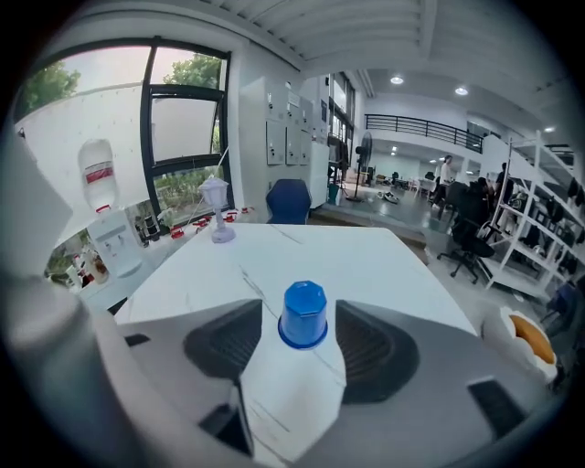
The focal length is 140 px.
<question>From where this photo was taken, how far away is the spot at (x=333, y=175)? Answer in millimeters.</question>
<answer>Around 2956mm.</answer>
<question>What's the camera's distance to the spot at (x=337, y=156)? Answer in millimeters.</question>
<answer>About 2923mm from the camera.</answer>
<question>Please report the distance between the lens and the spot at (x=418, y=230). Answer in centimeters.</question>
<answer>It's about 170.0cm away.</answer>
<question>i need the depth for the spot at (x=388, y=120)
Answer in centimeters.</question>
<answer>Approximately 383.2cm.</answer>
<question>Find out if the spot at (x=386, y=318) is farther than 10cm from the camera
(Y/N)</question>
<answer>N</answer>
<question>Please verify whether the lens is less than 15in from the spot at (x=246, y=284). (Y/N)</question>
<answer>Y</answer>
